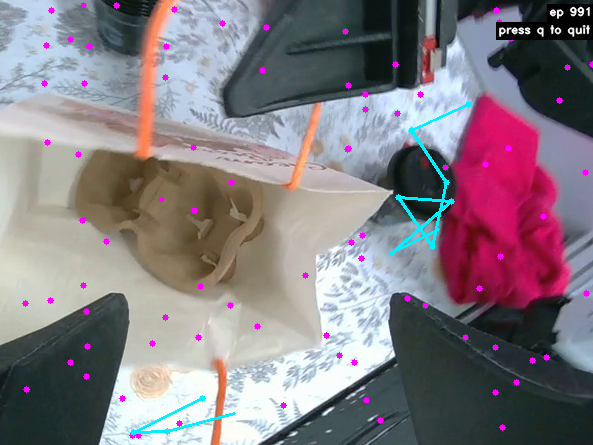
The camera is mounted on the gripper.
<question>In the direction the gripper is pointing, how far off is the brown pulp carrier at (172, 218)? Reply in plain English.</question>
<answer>Around 176mm forward.</answer>
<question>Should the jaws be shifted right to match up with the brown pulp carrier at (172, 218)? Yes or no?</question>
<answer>No</answer>
